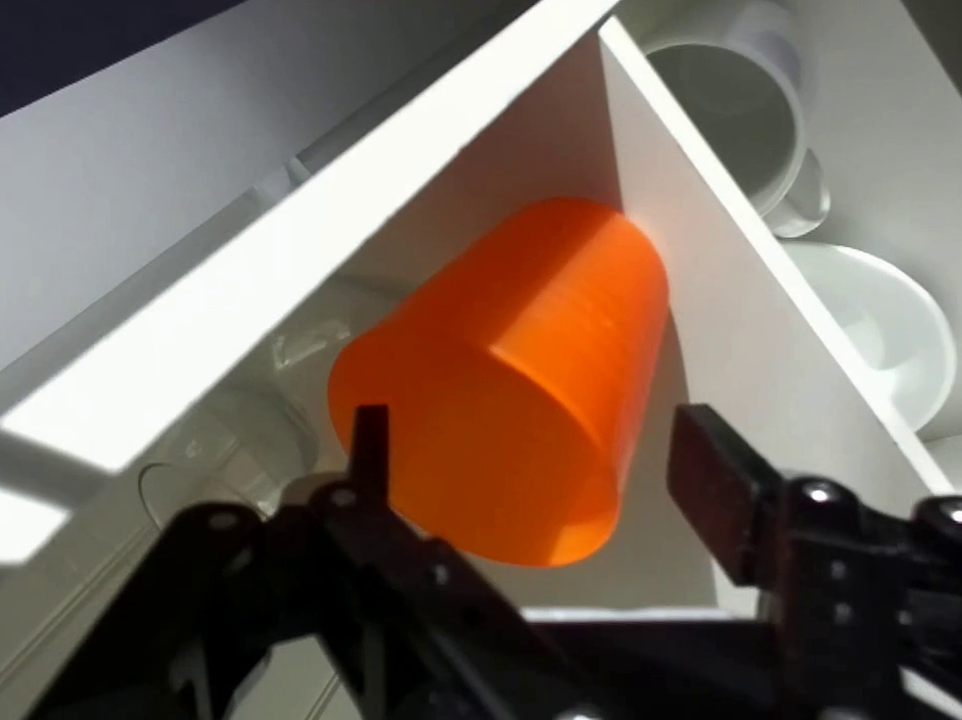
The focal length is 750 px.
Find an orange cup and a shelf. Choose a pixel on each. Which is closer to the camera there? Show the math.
Orange cup: pixel (552, 322), depth ~ 16.9 cm
Shelf: pixel (757, 343), depth ~ 22.0 cm
Comparison: 16.9 < 22.0
Closer to the camera: orange cup
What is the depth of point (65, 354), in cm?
40.5
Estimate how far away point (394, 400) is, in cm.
18.1
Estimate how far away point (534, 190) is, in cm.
22.3
